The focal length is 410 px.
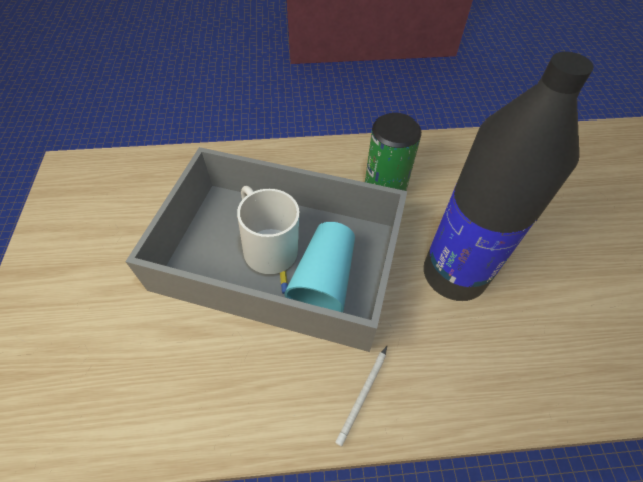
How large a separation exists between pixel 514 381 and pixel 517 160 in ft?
0.91

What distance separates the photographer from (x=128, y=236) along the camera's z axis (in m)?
0.59

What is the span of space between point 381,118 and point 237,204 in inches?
9.60

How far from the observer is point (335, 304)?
1.693 feet

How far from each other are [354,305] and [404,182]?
0.20 meters

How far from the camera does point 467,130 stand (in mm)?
725

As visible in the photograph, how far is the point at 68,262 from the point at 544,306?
2.099 feet

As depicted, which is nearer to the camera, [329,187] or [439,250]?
[439,250]

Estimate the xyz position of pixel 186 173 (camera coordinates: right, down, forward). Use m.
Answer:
(-0.184, -0.092, 0.562)

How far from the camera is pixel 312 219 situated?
23.97 inches

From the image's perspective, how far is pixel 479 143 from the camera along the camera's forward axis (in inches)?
14.55

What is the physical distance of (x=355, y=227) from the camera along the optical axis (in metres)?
0.60

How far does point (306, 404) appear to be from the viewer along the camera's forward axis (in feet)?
1.53

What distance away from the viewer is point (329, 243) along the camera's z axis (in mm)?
506

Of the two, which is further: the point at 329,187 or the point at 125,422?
the point at 329,187

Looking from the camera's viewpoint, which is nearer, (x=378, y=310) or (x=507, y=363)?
(x=378, y=310)

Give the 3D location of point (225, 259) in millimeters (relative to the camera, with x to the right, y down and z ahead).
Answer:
(-132, 26, 569)
